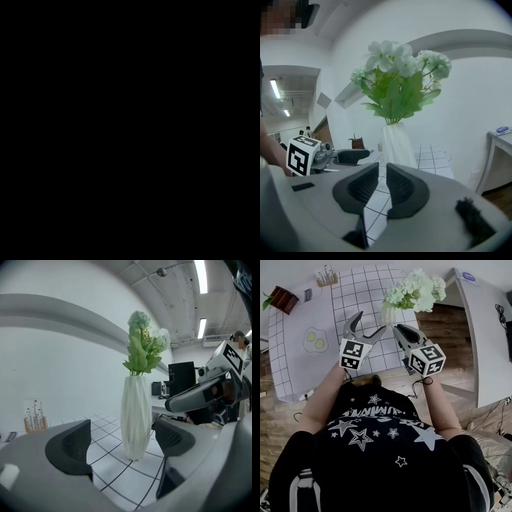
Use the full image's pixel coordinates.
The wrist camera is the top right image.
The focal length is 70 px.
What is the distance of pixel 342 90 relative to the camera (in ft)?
2.574

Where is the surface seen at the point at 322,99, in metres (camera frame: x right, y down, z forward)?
(-1.012, -0.421, 0.919)

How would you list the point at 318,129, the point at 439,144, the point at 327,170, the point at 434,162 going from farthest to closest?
the point at 318,129
the point at 439,144
the point at 434,162
the point at 327,170

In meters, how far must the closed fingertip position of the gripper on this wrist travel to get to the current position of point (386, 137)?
0.056

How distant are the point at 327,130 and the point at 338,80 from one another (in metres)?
1.576

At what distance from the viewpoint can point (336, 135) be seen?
1.006 metres

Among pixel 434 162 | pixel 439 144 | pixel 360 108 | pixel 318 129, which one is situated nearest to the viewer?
pixel 434 162

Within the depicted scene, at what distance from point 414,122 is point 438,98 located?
0.832 feet

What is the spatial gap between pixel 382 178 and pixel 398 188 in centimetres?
24.0

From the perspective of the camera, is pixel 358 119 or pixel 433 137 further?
pixel 358 119

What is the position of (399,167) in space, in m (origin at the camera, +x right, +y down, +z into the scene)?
(0.017, 0.053, 0.087)

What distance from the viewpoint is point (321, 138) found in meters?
2.427

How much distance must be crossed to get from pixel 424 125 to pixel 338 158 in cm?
57.7

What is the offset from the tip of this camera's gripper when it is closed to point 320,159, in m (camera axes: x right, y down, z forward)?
(-0.130, 0.020, 0.013)

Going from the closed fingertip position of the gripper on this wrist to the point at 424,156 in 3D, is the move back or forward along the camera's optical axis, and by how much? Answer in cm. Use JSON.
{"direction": "forward", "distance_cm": 25.2}

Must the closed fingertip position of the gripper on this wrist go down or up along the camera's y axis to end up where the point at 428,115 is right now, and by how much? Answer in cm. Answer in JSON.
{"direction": "up", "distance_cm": 12.8}

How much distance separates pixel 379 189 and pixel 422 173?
227 millimetres

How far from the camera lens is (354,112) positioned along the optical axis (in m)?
0.956

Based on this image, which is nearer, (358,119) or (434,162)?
(434,162)

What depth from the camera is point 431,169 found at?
0.800 ft

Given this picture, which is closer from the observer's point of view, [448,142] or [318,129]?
[448,142]

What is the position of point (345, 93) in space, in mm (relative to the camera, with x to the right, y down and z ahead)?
(-542, -439, 884)

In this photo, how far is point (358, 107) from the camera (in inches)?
35.06

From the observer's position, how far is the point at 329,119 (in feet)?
3.549

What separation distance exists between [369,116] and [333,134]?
78.0cm

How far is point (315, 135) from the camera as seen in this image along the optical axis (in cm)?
319.6

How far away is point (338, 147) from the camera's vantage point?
1.053 meters
